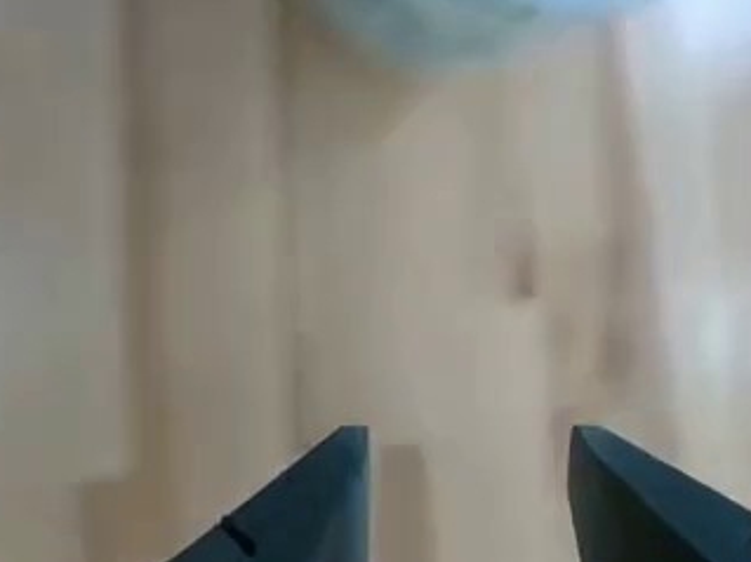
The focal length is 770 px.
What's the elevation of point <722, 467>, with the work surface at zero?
0.000 m.

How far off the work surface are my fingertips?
0.120 m.

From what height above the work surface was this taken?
0.215 m.

